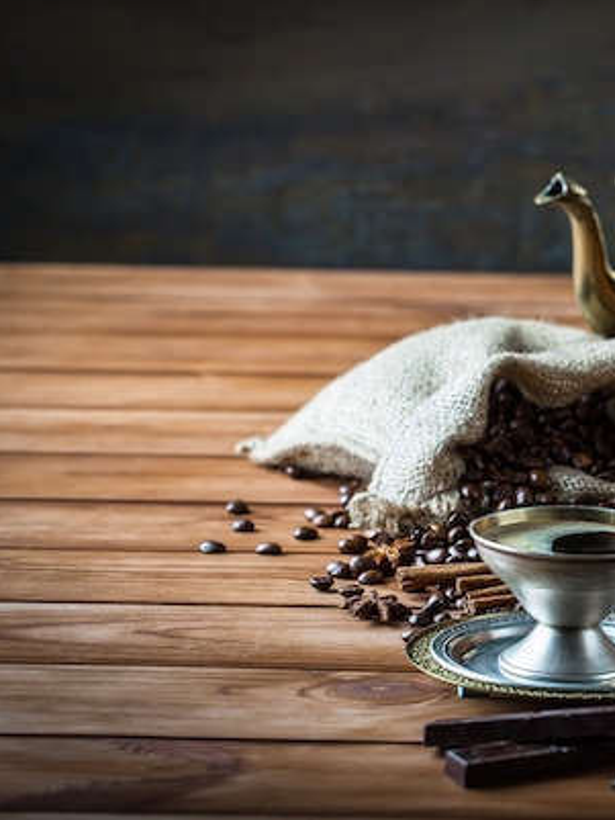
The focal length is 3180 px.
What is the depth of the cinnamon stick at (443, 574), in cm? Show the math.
Opposite edges: (396, 579), (489, 570)
Physical size ~ 3.6 cm
Size in pixels = sqrt((489 - 396)**2 + (579 - 570)**2) = 93 px
Distance from the camera = focal length * physical size / size in pixels = 3180 * 3.6 / 93 = 123.1 cm
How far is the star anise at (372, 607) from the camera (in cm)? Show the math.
Opposite edges: (344, 601), (410, 613)
Physical size ~ 2.5 cm
Size in pixels = sqrt((410 - 344)**2 + (613 - 601)**2) = 67 px
Distance from the camera = focal length * physical size / size in pixels = 3180 * 2.5 / 67 = 118.7 cm
